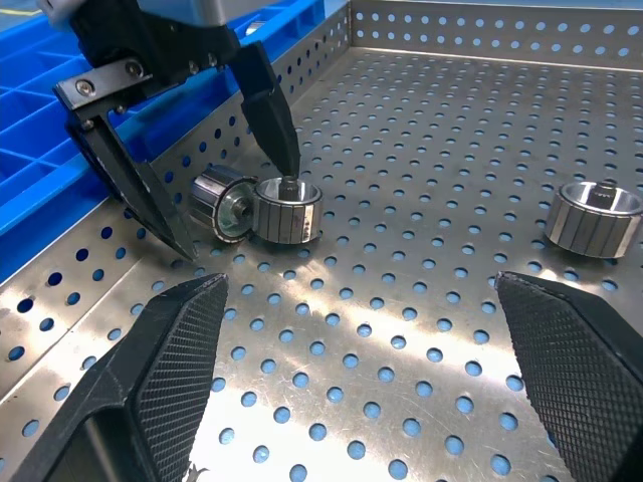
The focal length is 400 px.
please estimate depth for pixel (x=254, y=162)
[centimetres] It's roughly 31.5 cm from the lens.
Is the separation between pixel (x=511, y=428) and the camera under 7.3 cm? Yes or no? No
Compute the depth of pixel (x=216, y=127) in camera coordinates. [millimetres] Pixel (x=216, y=127) sits about 284 mm away.
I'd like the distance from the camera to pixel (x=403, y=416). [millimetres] Around 178 mm.
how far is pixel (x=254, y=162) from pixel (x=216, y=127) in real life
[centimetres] I get 4.3 cm.
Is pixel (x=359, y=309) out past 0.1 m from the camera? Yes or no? Yes
